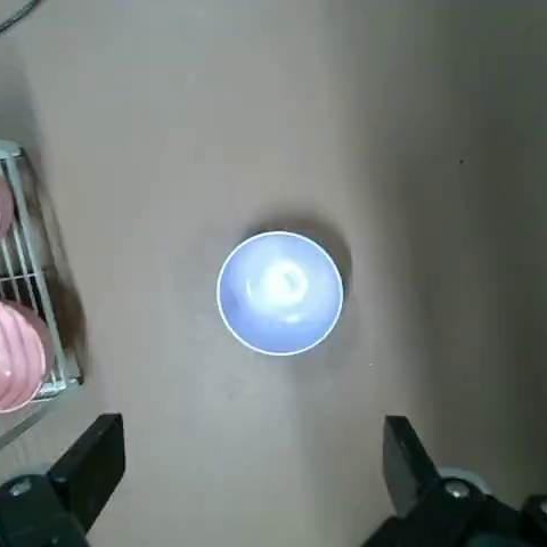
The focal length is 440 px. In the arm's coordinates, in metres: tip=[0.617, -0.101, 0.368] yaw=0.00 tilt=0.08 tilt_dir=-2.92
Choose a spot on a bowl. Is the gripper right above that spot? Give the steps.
Bowl: pixel (279, 282)
Spot straight below the gripper: (301, 279)
Error right in the image: about -0.025 m
Error up in the image: about -0.003 m
Image right, in the arm's axes = (cos(yaw), sin(yaw)) = (cos(0.00), sin(0.00)) = (1.000, 0.000)
Image up, in the arm's axes = (-sin(yaw), cos(yaw)) = (0.000, 1.000)
Move = error right * image right + error up * image up = -0.025 * (1.000, 0.000) + (-0.003) * (0.000, 1.000) = (-0.025, -0.003) m
Goal = tip + move = (0.617, -0.101) + (-0.025, -0.003) = (0.592, -0.104) m
Length of the move = sqrt((-0.025)^2 + (-0.003)^2) = 0.025 m
Lined up (within 0.02 m)? 0.025 >= 0.02, so no
